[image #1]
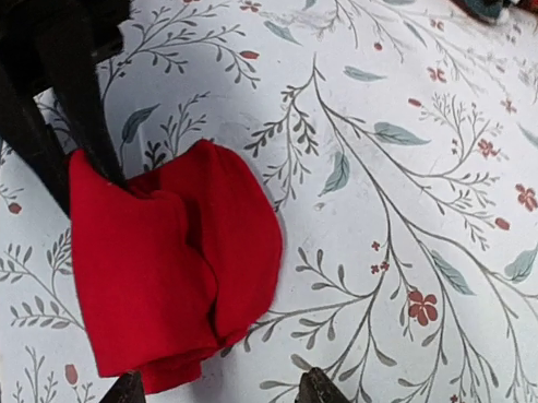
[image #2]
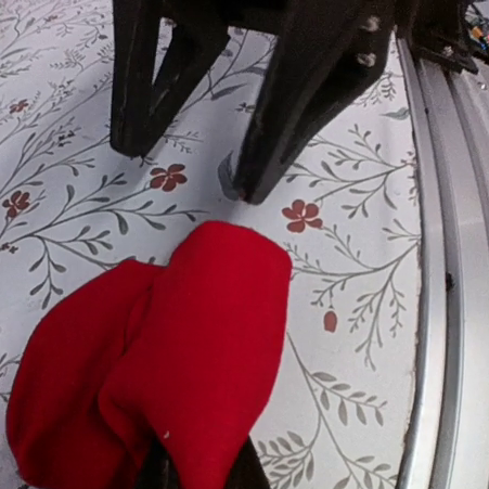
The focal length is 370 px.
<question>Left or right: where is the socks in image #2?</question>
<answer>Left</answer>
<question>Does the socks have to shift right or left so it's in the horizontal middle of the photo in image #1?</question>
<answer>Right</answer>
